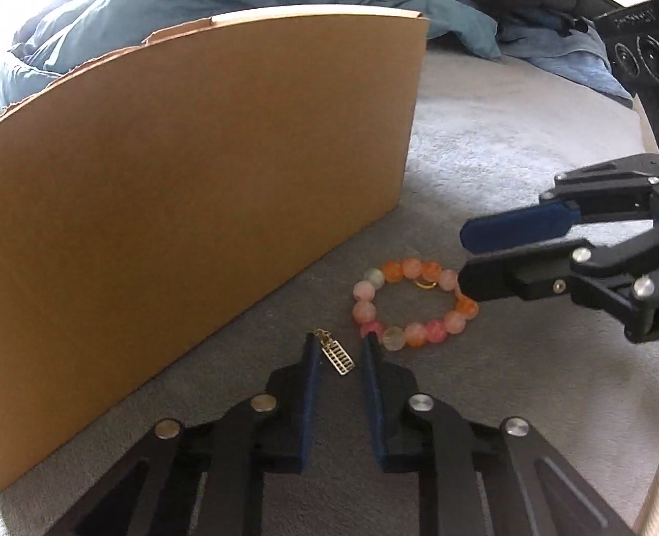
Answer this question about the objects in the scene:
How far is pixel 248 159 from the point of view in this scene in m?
0.095

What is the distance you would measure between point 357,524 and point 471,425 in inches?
2.07

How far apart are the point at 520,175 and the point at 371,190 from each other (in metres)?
0.157

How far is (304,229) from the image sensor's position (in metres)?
0.139

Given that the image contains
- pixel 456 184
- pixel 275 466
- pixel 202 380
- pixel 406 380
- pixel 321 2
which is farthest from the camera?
pixel 321 2

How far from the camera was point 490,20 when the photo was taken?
22.08 inches

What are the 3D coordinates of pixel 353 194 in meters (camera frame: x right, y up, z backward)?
(0.012, 0.036, -0.150)

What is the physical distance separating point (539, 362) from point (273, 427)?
0.112 meters

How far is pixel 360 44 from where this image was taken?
9.4 centimetres

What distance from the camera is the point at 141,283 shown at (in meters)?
0.090

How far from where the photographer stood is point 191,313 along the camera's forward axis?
0.115 meters

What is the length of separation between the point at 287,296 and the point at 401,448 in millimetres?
95

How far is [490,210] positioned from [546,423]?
0.460 ft

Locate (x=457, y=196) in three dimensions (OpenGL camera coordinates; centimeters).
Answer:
(8.6, 4.9, -19.7)

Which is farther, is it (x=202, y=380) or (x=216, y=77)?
(x=202, y=380)

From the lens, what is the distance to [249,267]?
0.127 m

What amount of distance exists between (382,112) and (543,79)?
0.732 m

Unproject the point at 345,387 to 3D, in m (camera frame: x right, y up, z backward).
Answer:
(0.006, -0.046, -0.116)

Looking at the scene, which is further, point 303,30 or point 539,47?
point 539,47

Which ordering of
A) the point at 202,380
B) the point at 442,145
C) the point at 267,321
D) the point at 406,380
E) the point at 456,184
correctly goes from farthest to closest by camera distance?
the point at 442,145 > the point at 456,184 > the point at 267,321 > the point at 202,380 > the point at 406,380

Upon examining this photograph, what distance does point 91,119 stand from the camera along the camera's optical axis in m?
0.051

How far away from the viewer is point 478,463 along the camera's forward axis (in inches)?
2.45
